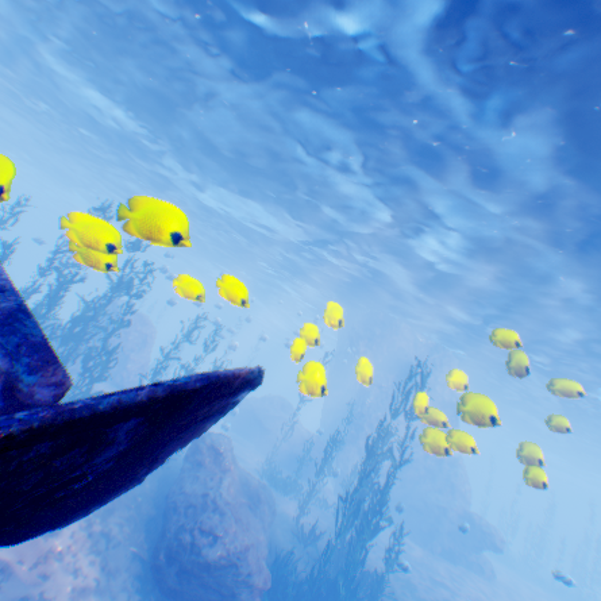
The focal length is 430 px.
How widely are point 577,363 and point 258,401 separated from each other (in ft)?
68.7

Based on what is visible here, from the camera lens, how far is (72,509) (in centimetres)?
334

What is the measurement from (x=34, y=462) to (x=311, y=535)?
1859 centimetres

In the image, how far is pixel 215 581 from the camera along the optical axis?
12.3 metres

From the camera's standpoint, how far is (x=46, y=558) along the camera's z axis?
10.1 meters

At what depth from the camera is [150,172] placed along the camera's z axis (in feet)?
96.5

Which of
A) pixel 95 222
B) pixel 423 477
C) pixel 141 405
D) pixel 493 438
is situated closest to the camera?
pixel 141 405

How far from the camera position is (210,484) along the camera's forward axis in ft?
48.3

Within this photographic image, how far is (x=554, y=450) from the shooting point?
175 feet

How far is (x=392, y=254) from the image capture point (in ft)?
72.7

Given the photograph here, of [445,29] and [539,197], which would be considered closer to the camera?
[445,29]

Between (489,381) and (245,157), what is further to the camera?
(489,381)

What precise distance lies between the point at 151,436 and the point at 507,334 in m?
6.49

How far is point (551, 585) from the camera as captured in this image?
1508 inches

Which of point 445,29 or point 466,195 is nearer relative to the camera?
point 445,29

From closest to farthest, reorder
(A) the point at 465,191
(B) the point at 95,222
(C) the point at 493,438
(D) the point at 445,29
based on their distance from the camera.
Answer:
(B) the point at 95,222, (D) the point at 445,29, (A) the point at 465,191, (C) the point at 493,438

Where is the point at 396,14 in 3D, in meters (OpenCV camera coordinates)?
(2.22, -6.64, 9.19)

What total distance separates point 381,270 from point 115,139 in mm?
18258

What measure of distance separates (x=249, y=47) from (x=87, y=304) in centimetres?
1118

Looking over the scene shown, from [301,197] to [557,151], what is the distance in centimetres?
1261

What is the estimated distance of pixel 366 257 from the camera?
79.7ft

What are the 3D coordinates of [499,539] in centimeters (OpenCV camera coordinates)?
(1207, 1421, 2683)

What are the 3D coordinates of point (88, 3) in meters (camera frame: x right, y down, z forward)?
(-7.47, -10.57, 14.89)
